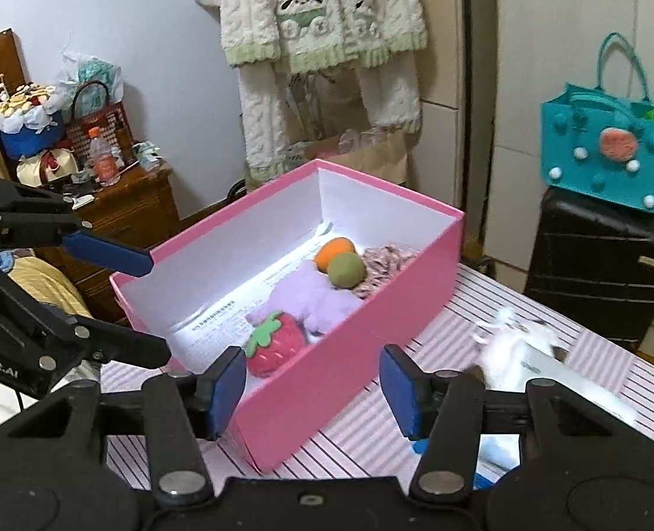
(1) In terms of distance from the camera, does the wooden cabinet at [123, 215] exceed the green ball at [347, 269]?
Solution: Yes
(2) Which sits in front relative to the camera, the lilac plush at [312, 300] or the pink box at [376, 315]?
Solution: pink box
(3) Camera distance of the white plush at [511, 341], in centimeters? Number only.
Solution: 33.9
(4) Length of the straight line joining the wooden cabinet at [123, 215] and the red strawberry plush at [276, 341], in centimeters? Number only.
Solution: 96.3
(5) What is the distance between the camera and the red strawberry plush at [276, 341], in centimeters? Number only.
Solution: 40.1
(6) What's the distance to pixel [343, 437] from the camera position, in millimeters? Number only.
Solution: 358
